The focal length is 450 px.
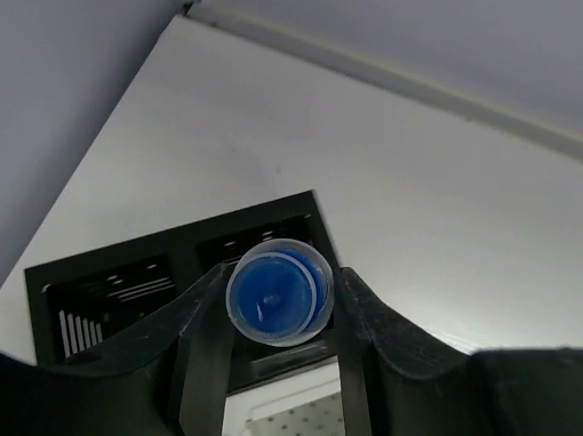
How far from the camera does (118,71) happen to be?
48.5 cm

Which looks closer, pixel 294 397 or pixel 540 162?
pixel 294 397

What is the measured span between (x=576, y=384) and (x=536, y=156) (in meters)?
0.512

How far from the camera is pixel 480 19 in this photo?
1.403ft

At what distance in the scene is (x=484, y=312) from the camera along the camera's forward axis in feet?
1.340

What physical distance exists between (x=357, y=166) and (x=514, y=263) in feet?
0.596

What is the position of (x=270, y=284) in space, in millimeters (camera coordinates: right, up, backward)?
(-6, -18, -123)

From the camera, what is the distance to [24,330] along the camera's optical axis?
1.257 ft

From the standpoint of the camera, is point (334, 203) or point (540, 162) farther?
point (540, 162)

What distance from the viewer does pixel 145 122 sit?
0.462 m

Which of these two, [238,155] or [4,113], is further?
[238,155]

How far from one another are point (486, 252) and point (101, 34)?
0.432m

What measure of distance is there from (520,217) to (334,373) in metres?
0.293

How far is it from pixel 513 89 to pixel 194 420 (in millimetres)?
509

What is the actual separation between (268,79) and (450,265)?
27.5 cm

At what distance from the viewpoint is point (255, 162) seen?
45.4 centimetres

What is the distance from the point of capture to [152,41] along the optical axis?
526 mm

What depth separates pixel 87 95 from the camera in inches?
17.78

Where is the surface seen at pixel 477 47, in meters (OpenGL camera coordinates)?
(0.192, 0.176, -0.457)

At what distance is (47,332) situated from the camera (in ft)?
0.858

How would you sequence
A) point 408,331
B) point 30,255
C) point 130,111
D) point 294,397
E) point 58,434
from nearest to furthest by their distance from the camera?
point 58,434
point 408,331
point 294,397
point 30,255
point 130,111

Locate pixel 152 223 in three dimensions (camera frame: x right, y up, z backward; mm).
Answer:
(-130, -5, -423)

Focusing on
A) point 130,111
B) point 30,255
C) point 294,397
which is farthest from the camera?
point 130,111
